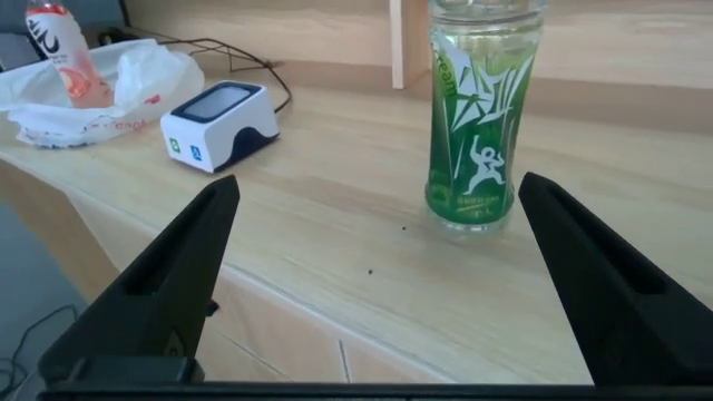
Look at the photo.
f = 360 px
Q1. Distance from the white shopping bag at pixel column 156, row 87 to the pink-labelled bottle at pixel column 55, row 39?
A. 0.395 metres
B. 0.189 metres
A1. B

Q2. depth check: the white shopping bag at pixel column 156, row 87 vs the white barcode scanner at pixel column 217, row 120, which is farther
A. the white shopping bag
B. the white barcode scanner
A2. A

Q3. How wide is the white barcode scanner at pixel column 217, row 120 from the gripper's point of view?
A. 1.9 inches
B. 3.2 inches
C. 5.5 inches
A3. C

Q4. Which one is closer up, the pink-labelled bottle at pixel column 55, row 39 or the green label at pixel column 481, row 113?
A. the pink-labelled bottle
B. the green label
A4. B

